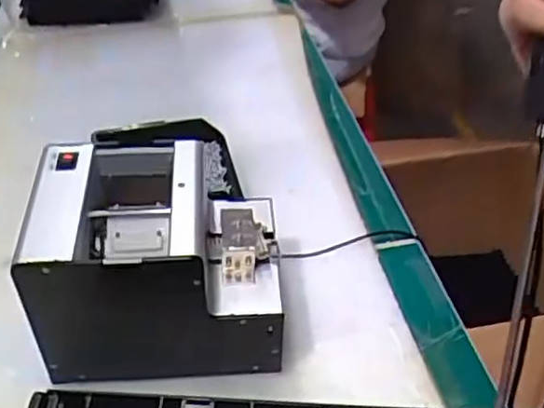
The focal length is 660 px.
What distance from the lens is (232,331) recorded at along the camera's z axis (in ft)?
1.594

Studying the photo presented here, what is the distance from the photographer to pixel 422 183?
4.358 feet

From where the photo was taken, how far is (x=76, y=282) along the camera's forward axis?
0.432 meters

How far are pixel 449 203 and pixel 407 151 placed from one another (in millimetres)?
207

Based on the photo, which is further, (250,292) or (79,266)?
(250,292)

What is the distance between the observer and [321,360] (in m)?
0.530

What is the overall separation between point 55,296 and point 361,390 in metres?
0.240

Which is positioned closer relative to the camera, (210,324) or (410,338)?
(210,324)

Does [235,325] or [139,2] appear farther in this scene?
[139,2]

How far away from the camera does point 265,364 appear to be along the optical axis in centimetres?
52.2

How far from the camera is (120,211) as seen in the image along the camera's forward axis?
18.78 inches

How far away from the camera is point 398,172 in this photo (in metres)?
1.292

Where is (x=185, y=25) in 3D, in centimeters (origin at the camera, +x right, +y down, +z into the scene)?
(-11.6, -24.0, 89.0)

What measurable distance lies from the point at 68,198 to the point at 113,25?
49.5 cm

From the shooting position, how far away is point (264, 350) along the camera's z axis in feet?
1.666

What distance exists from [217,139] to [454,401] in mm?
337

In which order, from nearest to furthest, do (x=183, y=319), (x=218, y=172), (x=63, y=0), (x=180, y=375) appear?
(x=183, y=319), (x=180, y=375), (x=218, y=172), (x=63, y=0)

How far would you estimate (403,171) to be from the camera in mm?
1291

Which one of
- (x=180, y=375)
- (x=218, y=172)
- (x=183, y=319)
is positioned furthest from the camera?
(x=218, y=172)

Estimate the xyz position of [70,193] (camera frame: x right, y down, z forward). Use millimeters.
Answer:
(-153, -8, 501)

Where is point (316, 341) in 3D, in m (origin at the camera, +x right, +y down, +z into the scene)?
(0.036, 0.112, 0.541)

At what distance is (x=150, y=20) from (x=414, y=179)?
0.619 m

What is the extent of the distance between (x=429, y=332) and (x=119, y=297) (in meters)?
0.272
